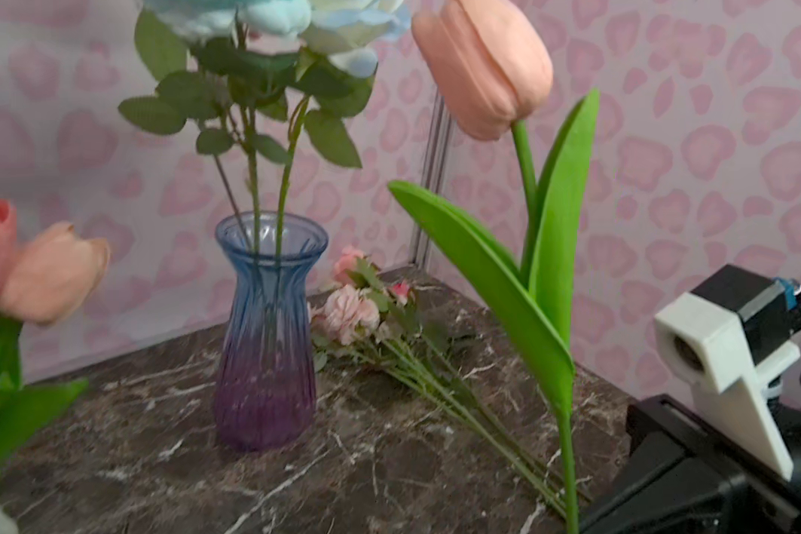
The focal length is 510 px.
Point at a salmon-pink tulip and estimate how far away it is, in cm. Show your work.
Position in the image: (480, 45)
Edge pixels: (439, 88), (531, 25)
Apparent size = √((531 - 439)² + (88 - 25)²) = 112 px
Real size ≈ 3.2 cm
Depth = focal length · real size / apparent size = 510 · 3.2 / 112 = 14.6 cm
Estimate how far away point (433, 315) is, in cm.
86.3
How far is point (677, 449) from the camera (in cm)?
24.3
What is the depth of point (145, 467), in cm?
49.4
